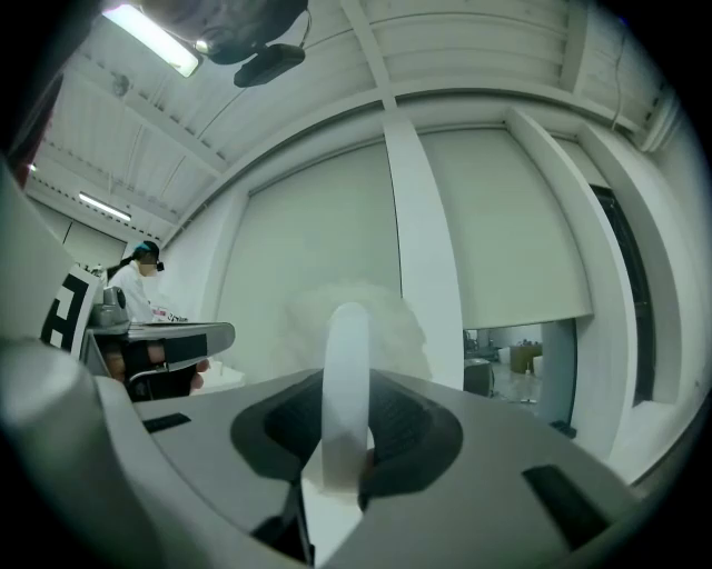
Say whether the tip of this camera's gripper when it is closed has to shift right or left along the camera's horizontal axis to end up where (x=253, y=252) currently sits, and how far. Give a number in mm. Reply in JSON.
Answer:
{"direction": "left", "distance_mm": 926}

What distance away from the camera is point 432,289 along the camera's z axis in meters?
0.646

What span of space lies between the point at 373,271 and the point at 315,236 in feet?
1.705

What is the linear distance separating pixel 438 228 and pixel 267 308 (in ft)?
3.854

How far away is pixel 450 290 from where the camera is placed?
0.621 m

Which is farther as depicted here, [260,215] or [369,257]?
[260,215]

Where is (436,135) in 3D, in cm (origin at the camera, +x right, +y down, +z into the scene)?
(68.2, -127.7, 107.8)

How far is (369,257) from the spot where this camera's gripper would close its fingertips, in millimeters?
884

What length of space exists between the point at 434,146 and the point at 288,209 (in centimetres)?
133.3

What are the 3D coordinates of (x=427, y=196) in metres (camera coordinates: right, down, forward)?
(0.360, -0.448, 0.763)

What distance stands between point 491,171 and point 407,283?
3.513 feet

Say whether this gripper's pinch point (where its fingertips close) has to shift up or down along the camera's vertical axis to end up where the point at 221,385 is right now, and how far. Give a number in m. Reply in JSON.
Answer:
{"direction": "down", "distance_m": 0.471}

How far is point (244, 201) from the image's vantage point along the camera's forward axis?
163.7 cm

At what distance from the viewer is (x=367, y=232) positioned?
3.322 feet

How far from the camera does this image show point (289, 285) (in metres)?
1.103

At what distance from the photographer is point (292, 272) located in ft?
3.700

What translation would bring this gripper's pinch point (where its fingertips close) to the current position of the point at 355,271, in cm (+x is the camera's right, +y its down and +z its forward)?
(-0.2, -12.4, 86.2)

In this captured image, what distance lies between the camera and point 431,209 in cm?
73.9

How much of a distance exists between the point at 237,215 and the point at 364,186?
4.785 ft

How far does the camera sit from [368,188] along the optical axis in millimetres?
1117

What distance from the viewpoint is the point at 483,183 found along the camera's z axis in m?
0.855

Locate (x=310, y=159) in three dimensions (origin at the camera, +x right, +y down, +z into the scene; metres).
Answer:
(-0.437, -1.185, 1.356)

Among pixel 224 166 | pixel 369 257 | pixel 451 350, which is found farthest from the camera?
pixel 224 166

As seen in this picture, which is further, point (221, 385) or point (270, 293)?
point (270, 293)

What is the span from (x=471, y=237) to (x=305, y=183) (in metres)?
1.420

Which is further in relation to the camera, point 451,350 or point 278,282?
point 278,282

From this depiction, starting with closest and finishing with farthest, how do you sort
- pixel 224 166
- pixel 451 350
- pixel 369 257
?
1. pixel 451 350
2. pixel 369 257
3. pixel 224 166
